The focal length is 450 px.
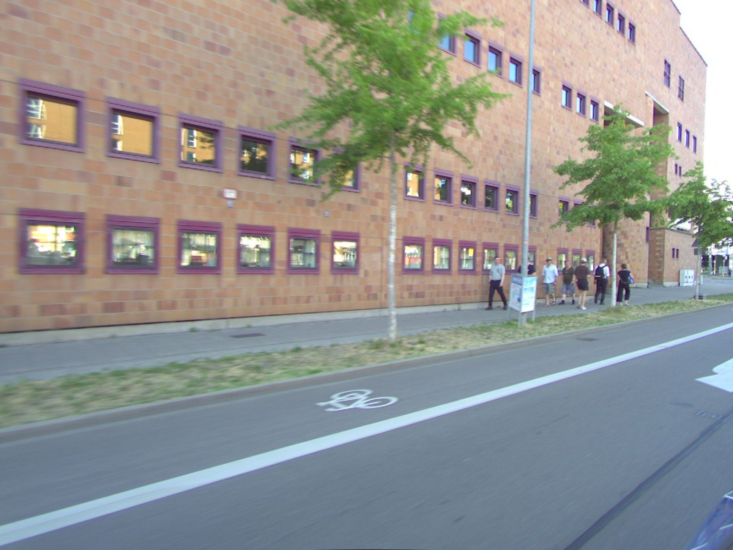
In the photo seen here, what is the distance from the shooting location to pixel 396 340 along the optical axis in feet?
27.4

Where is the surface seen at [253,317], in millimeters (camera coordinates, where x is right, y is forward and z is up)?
(-2453, 9896, -885)

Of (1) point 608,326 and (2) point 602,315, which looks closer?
(1) point 608,326

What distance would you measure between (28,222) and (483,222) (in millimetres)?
11879

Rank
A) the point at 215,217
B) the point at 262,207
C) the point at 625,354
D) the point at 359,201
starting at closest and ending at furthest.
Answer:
the point at 625,354 → the point at 215,217 → the point at 262,207 → the point at 359,201

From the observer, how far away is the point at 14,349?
22.9ft

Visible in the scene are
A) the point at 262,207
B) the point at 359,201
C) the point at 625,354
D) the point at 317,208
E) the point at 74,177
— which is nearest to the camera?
the point at 74,177

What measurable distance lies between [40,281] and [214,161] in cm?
372

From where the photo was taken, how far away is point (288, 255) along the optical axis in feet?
34.0

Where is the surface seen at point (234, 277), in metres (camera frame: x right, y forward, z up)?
(-2.78, 9.60, -0.06)

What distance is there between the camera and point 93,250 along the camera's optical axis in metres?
8.00

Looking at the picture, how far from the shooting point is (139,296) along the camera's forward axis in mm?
8472

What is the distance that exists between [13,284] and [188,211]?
2996 mm

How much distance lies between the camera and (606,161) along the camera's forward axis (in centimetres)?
1340

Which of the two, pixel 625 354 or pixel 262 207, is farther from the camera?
pixel 262 207

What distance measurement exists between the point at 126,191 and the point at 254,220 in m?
2.49

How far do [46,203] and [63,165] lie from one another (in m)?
0.66

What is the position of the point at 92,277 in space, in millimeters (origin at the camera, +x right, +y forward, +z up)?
(-4777, 8016, -40)

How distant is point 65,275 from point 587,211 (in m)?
13.4

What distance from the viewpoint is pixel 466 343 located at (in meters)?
8.82

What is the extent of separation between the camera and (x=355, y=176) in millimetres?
11556

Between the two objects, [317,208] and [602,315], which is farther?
[602,315]

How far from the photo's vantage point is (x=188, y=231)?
9.27 m
